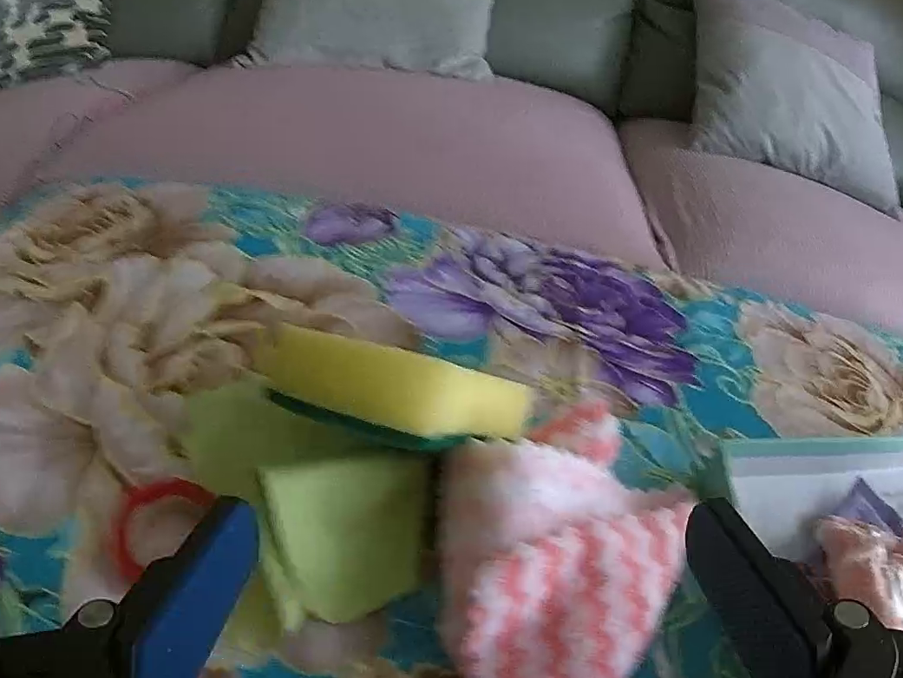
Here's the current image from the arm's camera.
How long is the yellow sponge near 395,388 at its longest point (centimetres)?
Approximately 11.0cm.
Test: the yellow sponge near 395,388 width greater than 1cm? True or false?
true
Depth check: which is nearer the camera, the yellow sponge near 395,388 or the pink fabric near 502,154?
The yellow sponge is the nearer one.
